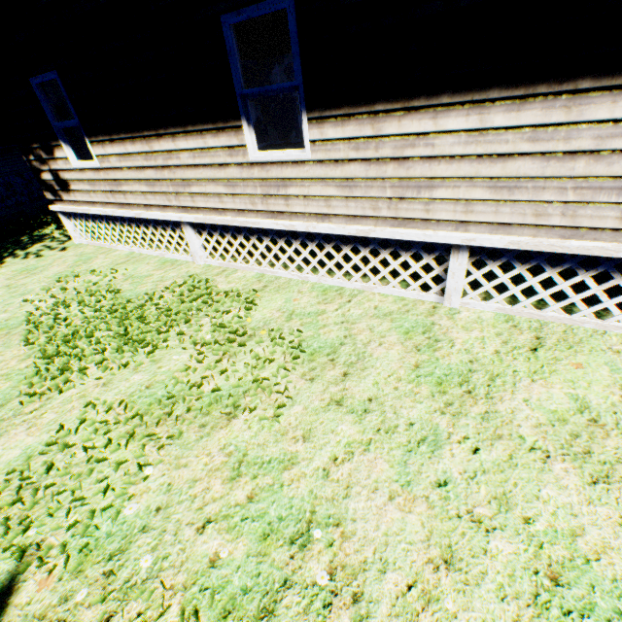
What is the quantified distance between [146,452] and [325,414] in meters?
1.78

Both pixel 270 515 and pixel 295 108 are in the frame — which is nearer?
pixel 270 515

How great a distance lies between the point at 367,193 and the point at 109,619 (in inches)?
180

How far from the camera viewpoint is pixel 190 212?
589cm

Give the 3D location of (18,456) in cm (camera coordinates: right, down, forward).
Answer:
(-296, 147, 316)

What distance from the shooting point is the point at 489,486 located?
2.42m

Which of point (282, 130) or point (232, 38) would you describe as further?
point (282, 130)

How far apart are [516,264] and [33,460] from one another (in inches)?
223

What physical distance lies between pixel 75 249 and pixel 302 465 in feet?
29.8

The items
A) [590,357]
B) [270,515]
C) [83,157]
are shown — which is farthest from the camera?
[83,157]

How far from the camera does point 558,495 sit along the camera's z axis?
91.1 inches

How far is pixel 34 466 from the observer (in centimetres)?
304

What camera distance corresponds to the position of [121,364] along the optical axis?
411 cm

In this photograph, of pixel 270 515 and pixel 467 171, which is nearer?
pixel 270 515

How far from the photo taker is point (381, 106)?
345 centimetres

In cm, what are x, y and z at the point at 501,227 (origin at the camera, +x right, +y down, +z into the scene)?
(216, -94, 353)

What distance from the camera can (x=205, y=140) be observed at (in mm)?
4824

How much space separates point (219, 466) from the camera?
111 inches

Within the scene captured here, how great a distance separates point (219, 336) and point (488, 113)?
13.3 ft

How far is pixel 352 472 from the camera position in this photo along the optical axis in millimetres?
2629

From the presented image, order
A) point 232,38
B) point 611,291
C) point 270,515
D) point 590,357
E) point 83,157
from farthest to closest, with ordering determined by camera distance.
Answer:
point 83,157, point 611,291, point 232,38, point 590,357, point 270,515

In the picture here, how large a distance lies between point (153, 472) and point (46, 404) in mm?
1964

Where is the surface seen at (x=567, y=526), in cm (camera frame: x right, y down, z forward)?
(177, 149, 215)
